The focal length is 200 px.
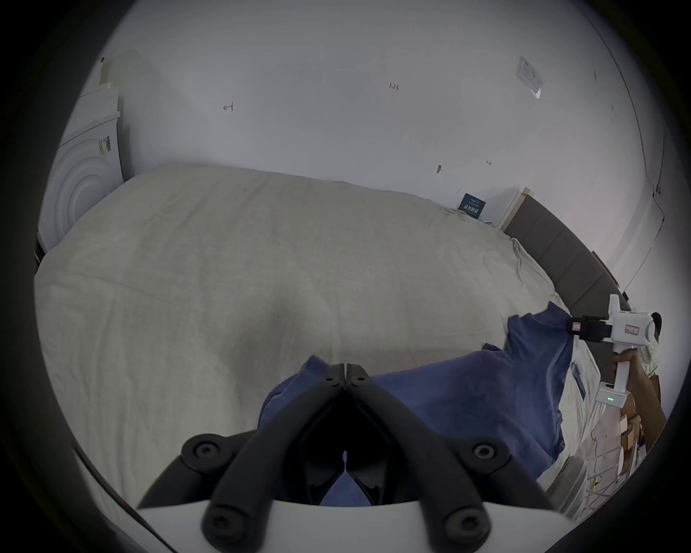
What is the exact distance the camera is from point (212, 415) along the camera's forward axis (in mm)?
173

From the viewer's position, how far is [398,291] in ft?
1.32

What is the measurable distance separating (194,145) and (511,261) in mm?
1514

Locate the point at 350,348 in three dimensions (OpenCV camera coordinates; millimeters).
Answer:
(7, 106, 292)

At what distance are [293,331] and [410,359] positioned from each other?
19.0 centimetres

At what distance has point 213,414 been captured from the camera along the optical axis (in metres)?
0.17

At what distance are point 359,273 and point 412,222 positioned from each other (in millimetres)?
377

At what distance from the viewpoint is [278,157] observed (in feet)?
2.46

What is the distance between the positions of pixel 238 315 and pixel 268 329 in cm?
5.2

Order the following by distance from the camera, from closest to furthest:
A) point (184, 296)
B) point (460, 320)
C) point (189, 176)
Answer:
point (184, 296) → point (460, 320) → point (189, 176)

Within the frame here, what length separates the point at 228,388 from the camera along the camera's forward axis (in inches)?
8.01

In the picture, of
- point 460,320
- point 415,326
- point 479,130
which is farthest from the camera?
point 479,130

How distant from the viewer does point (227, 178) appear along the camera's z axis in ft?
1.96

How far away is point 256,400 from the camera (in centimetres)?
20.6

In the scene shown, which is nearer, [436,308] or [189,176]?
[436,308]

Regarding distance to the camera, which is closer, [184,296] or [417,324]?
[184,296]

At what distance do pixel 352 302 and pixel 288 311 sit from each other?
0.11 metres

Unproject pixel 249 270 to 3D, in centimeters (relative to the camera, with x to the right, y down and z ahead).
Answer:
(-17.2, -1.2, 34.1)

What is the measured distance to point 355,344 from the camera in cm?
29.8

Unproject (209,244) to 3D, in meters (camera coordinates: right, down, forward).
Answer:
(-0.280, -0.067, 0.355)

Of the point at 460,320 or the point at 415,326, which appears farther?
the point at 460,320

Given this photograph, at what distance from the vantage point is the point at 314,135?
70.5 centimetres

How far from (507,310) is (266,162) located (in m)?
1.05
